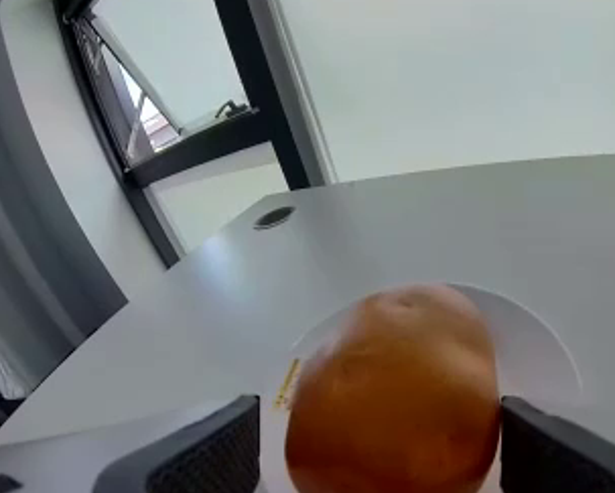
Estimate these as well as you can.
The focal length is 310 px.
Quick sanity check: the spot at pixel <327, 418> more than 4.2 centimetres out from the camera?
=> Yes
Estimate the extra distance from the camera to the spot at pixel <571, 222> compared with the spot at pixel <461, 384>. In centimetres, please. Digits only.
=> 13.0
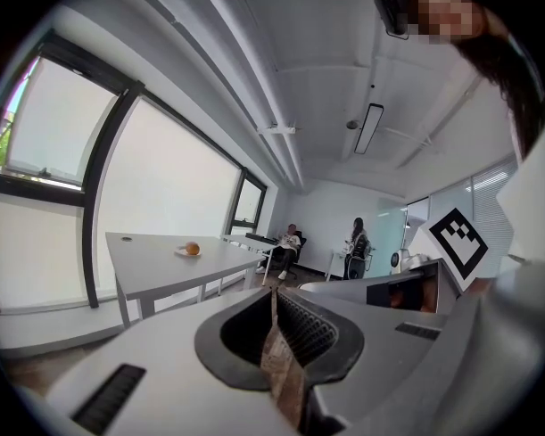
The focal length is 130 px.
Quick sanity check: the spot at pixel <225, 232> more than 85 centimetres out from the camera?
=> Yes
